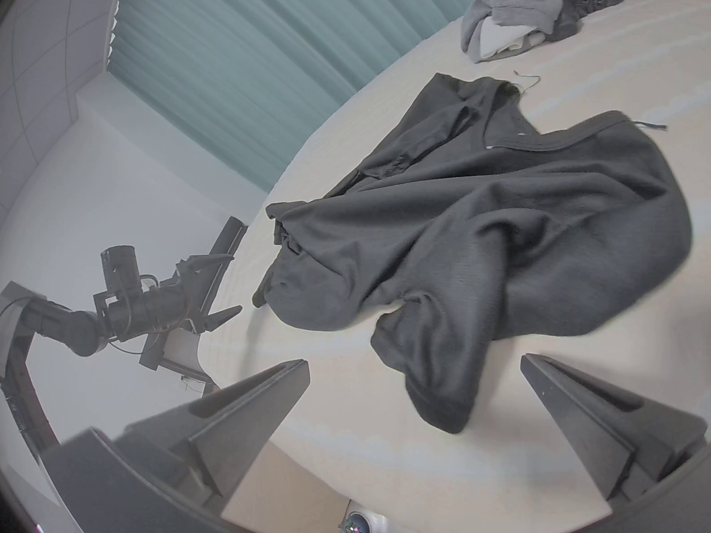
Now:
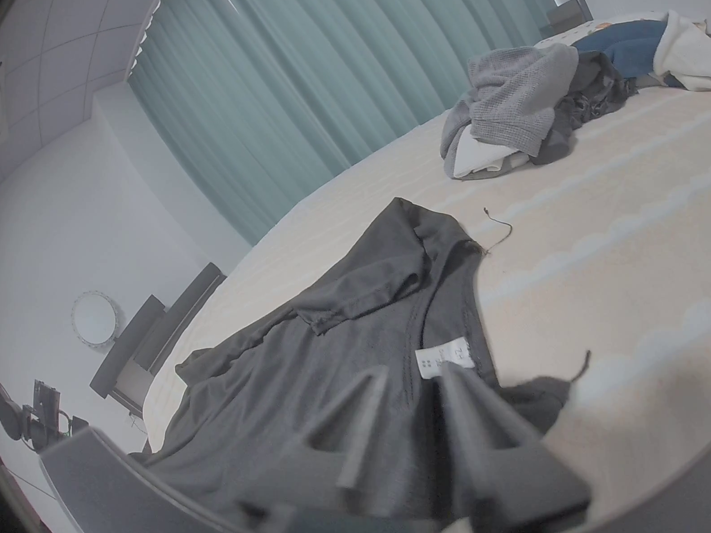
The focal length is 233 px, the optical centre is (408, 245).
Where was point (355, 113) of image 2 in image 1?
[355, 39]
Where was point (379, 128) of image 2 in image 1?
[383, 53]
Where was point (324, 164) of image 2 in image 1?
[330, 97]
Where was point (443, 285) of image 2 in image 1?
[493, 116]
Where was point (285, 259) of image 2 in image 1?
[320, 171]
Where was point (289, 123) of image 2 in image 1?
[287, 62]
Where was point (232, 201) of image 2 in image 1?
[242, 153]
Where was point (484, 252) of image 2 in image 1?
[521, 92]
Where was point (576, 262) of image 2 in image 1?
[592, 85]
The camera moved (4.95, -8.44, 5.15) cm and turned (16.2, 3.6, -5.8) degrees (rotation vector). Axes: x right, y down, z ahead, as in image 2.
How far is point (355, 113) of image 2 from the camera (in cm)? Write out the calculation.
In image 1: (355, 39)
Lens distortion: too large to triangulate
Depth by eye ≈ 139.5 cm
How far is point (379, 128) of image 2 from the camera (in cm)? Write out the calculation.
In image 1: (383, 53)
Lens distortion: too large to triangulate
Depth by eye ≈ 144.2 cm
